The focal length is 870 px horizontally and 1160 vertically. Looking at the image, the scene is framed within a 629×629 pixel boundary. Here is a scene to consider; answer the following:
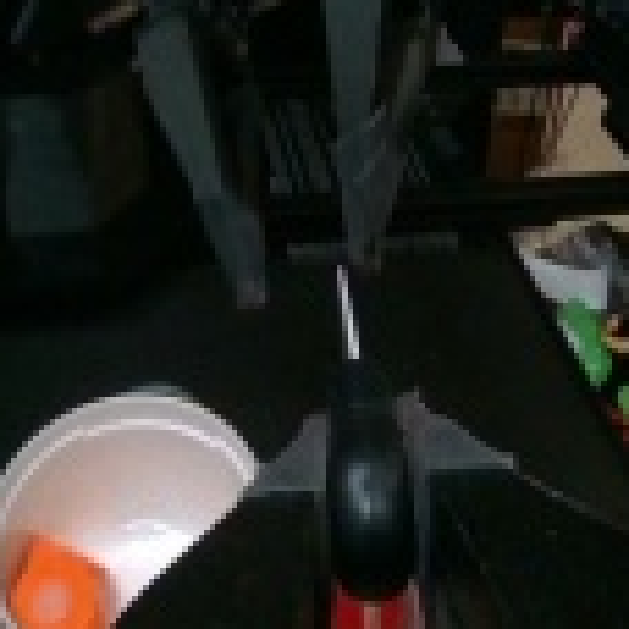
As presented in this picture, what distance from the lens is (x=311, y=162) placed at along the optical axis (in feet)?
2.146

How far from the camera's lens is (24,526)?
37.7 centimetres

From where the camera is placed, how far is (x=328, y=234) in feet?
1.948

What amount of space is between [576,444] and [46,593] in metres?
0.298

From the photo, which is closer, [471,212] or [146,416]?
[146,416]

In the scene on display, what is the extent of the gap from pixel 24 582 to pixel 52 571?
0.036ft

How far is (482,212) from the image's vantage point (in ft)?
2.039

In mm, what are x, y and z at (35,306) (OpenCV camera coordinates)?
(-167, -4, 527)

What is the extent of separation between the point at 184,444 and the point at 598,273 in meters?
0.596

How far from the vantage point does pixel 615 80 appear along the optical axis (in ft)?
2.373

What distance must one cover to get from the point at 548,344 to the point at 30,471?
0.326 metres

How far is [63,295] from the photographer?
0.515 meters

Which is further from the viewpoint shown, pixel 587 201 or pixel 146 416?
pixel 587 201

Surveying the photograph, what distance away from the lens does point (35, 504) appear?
382 millimetres

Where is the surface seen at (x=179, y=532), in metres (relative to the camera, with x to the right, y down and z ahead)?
(-0.063, 0.077, 0.412)

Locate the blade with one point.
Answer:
[350, 317]

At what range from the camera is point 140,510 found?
1.340 ft
